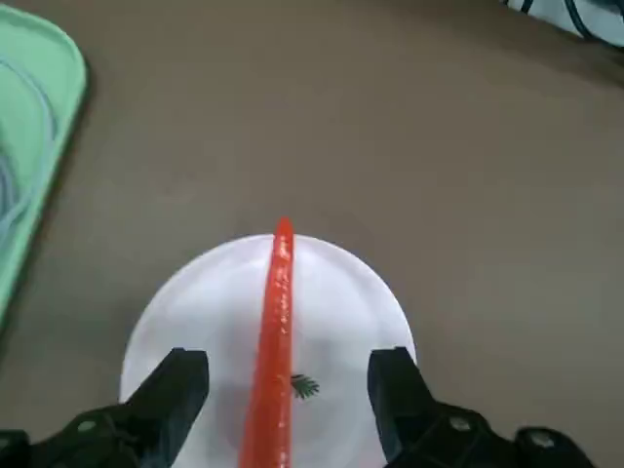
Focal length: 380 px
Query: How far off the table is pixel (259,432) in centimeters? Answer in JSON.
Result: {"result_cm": 2.0}
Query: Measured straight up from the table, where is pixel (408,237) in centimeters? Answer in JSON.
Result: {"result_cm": 0.0}
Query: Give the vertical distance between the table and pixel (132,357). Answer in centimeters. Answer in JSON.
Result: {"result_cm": 1.5}
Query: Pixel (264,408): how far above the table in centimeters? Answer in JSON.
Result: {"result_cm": 2.0}
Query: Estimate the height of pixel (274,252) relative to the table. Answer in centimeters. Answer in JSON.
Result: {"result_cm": 1.9}
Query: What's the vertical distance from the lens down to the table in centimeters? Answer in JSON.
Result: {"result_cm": 25.7}
